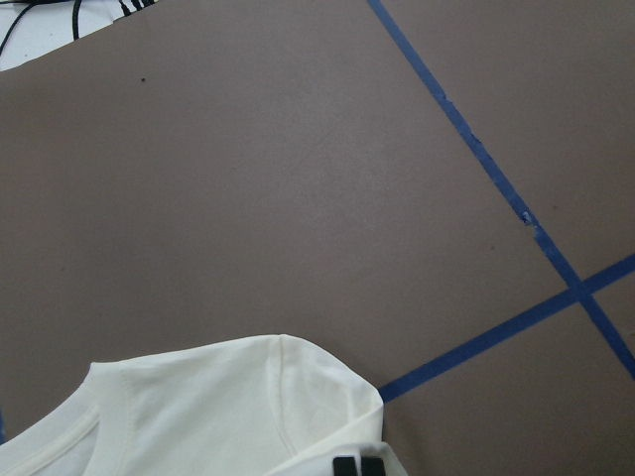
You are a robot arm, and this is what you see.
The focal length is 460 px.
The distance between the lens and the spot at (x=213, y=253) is 343 millimeters.
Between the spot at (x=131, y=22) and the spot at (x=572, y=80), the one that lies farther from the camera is the spot at (x=131, y=22).
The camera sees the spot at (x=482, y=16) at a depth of 391 millimeters.
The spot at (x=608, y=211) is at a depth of 323 millimeters.
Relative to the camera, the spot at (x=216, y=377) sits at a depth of 311 millimeters.
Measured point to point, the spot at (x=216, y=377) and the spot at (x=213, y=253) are 89 millimeters apart.
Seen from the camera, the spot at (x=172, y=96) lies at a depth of 396 millimeters.
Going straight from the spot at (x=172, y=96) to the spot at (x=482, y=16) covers 275 millimeters.
